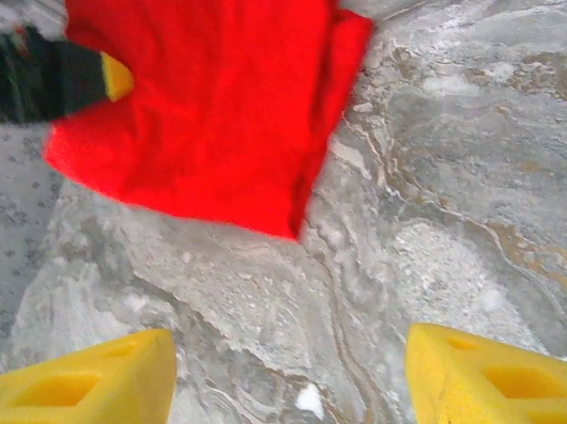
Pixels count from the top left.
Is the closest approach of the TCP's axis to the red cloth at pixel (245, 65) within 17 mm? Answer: no
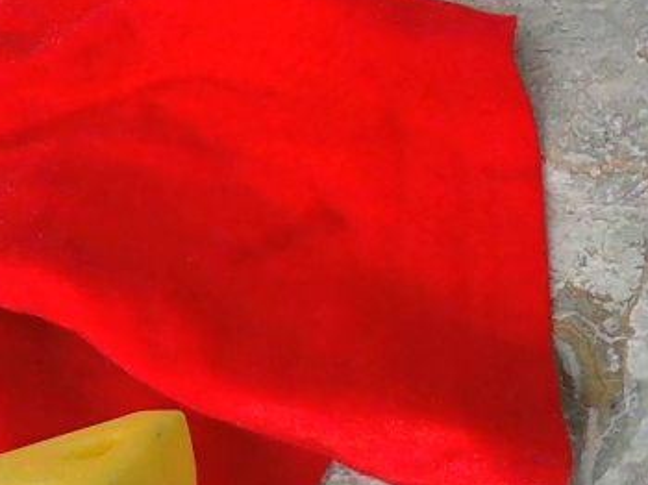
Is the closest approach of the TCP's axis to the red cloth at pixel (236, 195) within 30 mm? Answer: no
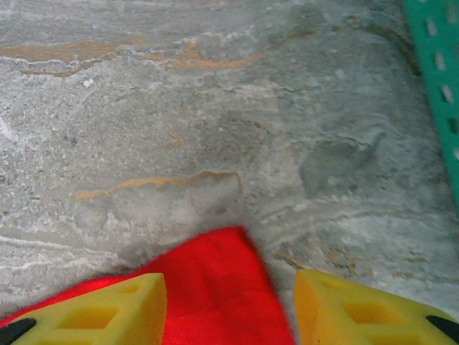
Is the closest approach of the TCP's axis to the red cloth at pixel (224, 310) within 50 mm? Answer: yes
